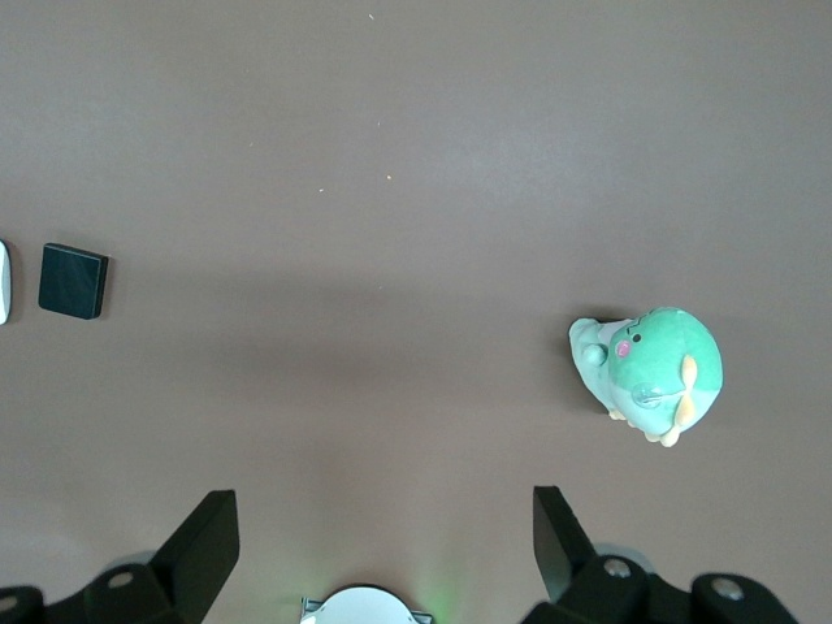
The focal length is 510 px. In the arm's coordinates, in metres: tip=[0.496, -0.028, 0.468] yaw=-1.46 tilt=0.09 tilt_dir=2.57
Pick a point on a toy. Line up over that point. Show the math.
Toy: pixel (651, 367)
Where the gripper would land: (427, 292)
Offset right in the image ≈ 0.213 m
Offset up in the image ≈ -0.048 m
Image right, in the arm's axes = (cos(yaw), sin(yaw)) = (cos(-1.46), sin(-1.46)) = (0.111, -0.994)
Image up, in the arm's axes = (-sin(yaw), cos(yaw)) = (0.994, 0.111)
Move = offset right * image right + offset up * image up = 0.213 * (0.111, -0.994) + (-0.048) * (0.994, 0.111) = (-0.024, -0.217) m
Goal = tip + move = (0.496, -0.028) + (-0.024, -0.217) = (0.472, -0.245) m
Distance to move = sqrt((-0.024)^2 + (-0.217)^2) = 0.218 m
Lined up to begin with (within 0.02 m)? 0.218 >= 0.02, so no
